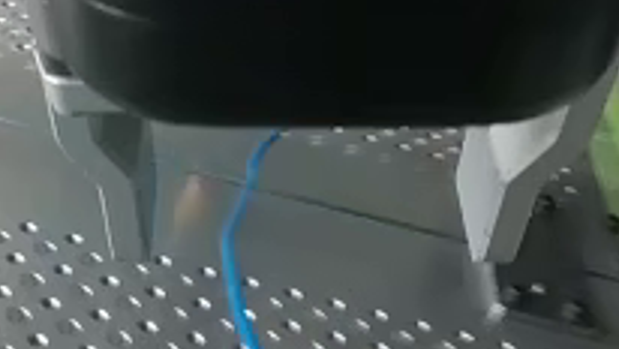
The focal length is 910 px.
<question>Which is further into the scene, pixel [1, 46] or pixel [332, 338]?</question>
<answer>Pixel [1, 46].</answer>
<question>Which is further into the scene, pixel [524, 320] or pixel [121, 332]?</question>
<answer>Pixel [524, 320].</answer>
<question>Which is further into the scene, pixel [13, 269] or pixel [542, 215]?</question>
<answer>Pixel [542, 215].</answer>
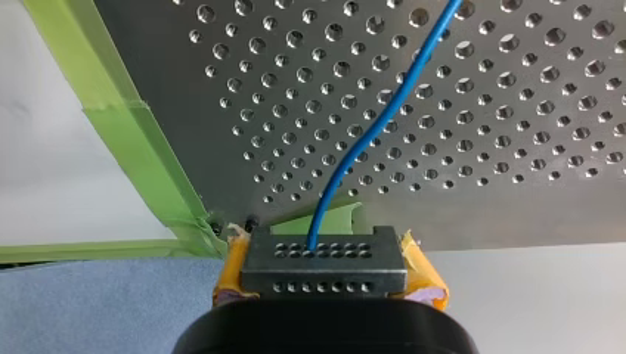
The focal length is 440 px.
<question>Which is further into the scene, pixel [555, 44] or pixel [16, 323]?</question>
<answer>Pixel [16, 323].</answer>
<question>Which is further into the scene, pixel [109, 78] or pixel [148, 331]?</question>
<answer>Pixel [148, 331].</answer>
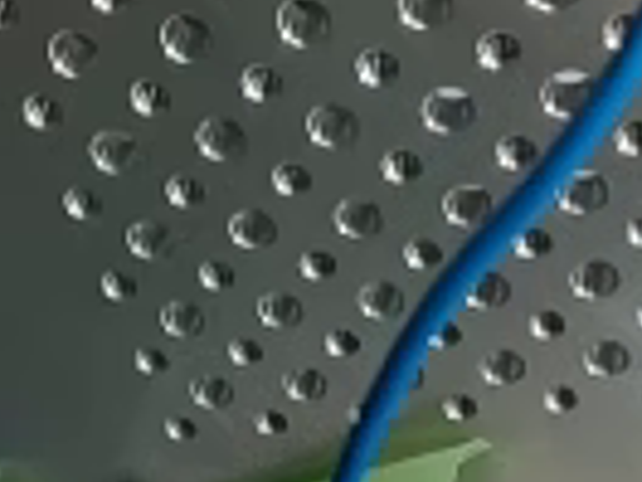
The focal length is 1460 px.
<question>Which is further into the scene, pixel [372, 7] or pixel [46, 352]?</question>
<answer>Pixel [46, 352].</answer>
<question>Which is further into the scene, pixel [639, 124] or pixel [245, 426]?</question>
<answer>Pixel [245, 426].</answer>
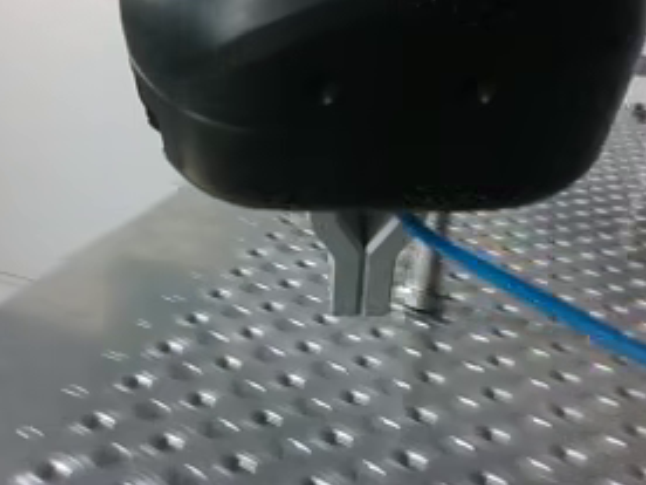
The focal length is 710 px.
<question>Which is further into the scene, pixel [50, 188] or the short post seen at [420, 275]?</question>
<answer>Pixel [50, 188].</answer>
<question>Which is further into the scene, pixel [97, 434] or pixel [55, 190]?</question>
<answer>Pixel [55, 190].</answer>
